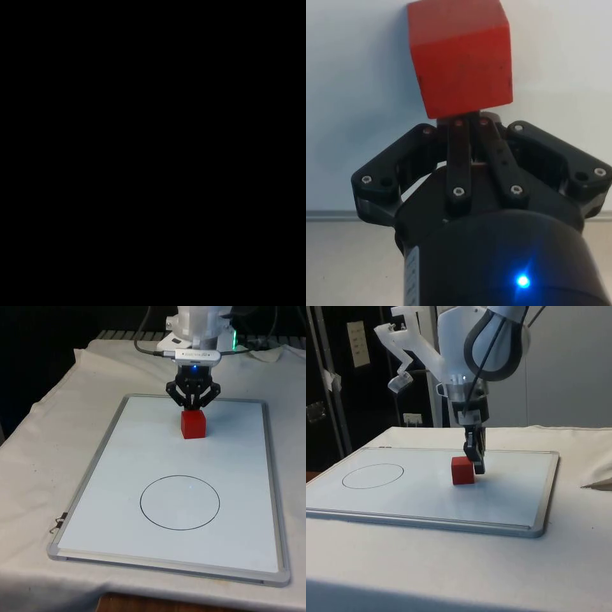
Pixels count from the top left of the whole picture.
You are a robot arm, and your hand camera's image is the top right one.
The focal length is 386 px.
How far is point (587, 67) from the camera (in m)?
0.267
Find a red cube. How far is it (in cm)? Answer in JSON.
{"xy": [460, 56], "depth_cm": 18.3}
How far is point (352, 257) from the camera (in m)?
0.447
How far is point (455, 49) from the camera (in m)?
0.181
